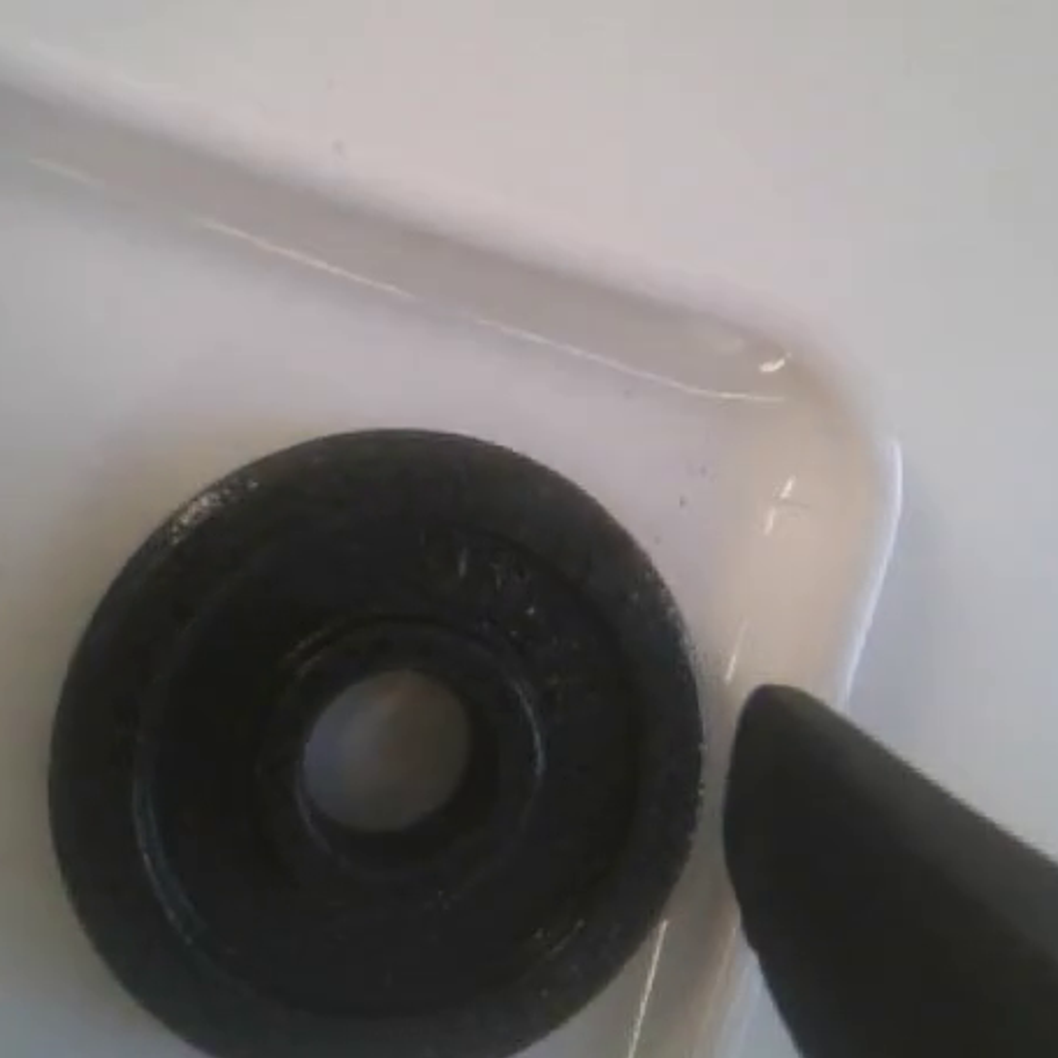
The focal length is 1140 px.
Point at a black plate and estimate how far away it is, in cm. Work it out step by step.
Position in the image: (390, 532)
Edge pixels: (49, 762), (699, 762)
Span in pixels = 699 − 49 = 650 px
Physical span ≈ 9.2 cm
Depth = focal length × physical span ÷ span in pixels = 1140 × 9.2 ÷ 650 = 16.1 cm
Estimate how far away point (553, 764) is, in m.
0.164
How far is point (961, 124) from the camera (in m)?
0.189
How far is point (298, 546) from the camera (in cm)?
15.7
